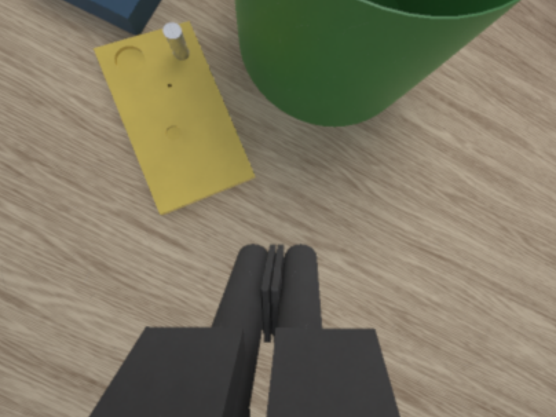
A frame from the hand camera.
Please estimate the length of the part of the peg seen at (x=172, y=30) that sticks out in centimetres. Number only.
4
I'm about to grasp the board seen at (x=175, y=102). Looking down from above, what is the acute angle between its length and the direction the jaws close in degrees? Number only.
66
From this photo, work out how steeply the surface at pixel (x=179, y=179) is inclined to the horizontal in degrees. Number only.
0
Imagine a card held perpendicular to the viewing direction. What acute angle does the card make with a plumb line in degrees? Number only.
84
